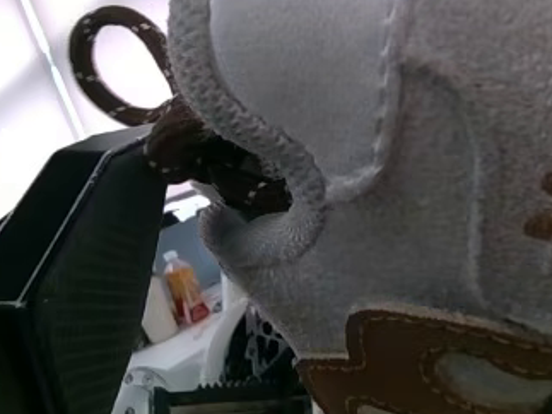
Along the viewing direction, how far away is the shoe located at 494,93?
about 0.059 metres
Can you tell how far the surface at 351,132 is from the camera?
about 0.066 metres
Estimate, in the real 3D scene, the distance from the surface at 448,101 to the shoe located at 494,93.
about 0.004 metres
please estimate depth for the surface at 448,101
about 0.061 metres
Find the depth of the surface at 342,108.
about 0.066 metres
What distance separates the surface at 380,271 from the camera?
about 0.073 metres
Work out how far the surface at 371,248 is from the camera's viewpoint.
about 0.072 metres
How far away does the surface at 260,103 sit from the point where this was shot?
about 0.071 metres
